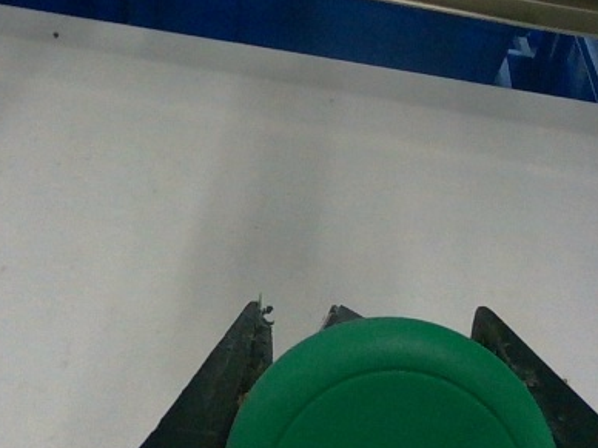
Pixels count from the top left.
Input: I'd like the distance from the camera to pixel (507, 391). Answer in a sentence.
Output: I'd say 6.8 cm.
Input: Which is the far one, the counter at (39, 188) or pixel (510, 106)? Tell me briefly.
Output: Pixel (510, 106), by depth.
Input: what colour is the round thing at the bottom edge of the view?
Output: Green
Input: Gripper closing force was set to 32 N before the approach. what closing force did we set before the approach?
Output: 32 N
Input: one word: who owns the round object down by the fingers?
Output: Unknown
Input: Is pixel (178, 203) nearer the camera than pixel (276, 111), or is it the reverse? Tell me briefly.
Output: Should be pixel (178, 203).
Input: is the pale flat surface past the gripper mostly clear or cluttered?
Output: Mostly clear
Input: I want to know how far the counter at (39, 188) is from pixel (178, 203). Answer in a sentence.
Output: The distance is about 7.9 cm.
